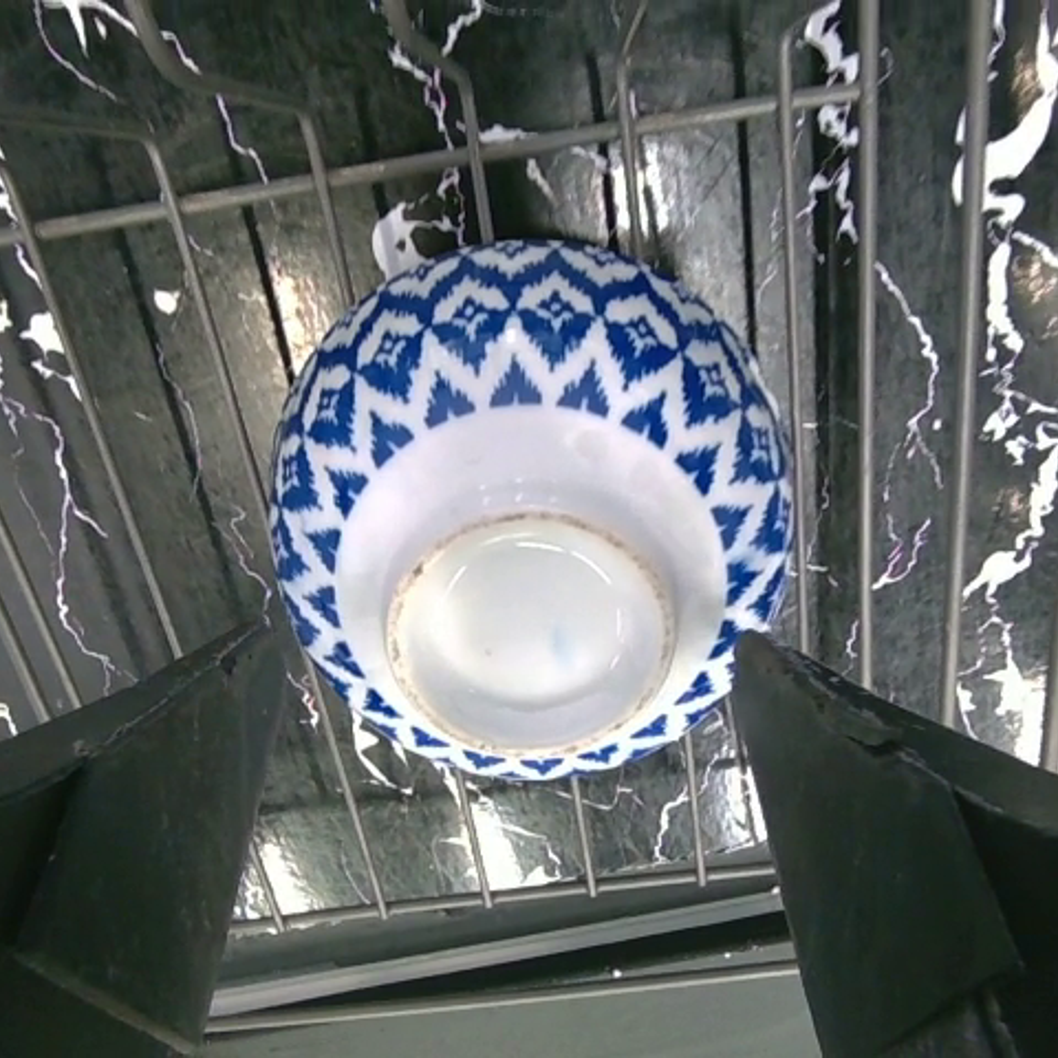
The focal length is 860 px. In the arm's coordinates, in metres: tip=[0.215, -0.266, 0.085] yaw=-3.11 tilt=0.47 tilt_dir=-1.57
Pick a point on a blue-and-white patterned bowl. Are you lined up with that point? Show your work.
Blue-and-white patterned bowl: pixel (532, 519)
Where the gripper would land: (512, 648)
Gap right in the picture ≈ 0.003 m
Gap up in the picture ≈ 0.026 m
Picture right, in the arm's axes = (cos(yaw), sin(yaw)) = (cos(-3.11), sin(-3.11)) = (-1.000, -0.032)
Picture up, in the arm's axes = (-sin(yaw), cos(yaw)) = (0.032, -1.000)
Move = gap right × picture right + gap up × picture up = 0.003 × (-1.000, -0.032) + 0.026 × (0.032, -1.000) = (-0.002, -0.026) m
Goal = tip + move = (0.215, -0.266) + (-0.002, -0.026) = (0.213, -0.292) m
Distance to move = √((-0.002)² + (-0.026)²) = 0.026 m
Lined up (within 0.02 m)? 0.026 ≥ 0.02, so no
